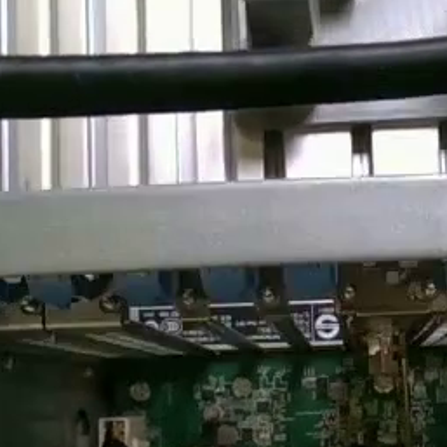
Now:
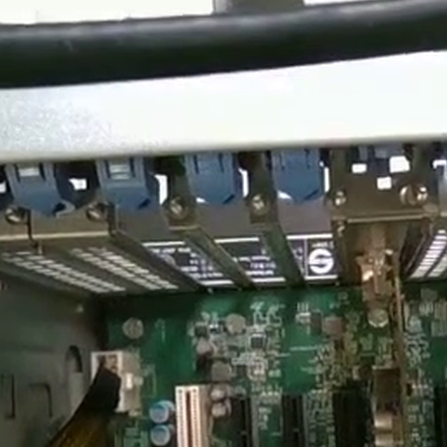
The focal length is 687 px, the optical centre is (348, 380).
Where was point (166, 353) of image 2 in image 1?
[172, 416]
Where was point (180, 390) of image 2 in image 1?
out of view
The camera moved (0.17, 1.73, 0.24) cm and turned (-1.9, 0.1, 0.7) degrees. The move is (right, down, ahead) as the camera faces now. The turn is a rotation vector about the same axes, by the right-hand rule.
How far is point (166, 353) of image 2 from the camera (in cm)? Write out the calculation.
Match in image 1: (172, 416)
Lens distortion: small
With the camera's turn undone = (172, 416) rotated by (1.9, -0.1, -0.7) degrees = (171, 395)
Disparity in y = 395 - 353 = 42 px
Pixels from centre = 395 - 380 = 15 px
Depth = (focal length * move down - pixels from centre * move ahead) / disparity = (687 * 1.73 - 15 * 0.24) / 42 = (1188.51 - 3.6) / 42 = 1184.91 / 42 = 28.2 cm
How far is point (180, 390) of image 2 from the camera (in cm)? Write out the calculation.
Match in image 1: out of view, so can't triangulate
Depth by eye ~ 26.7 cm
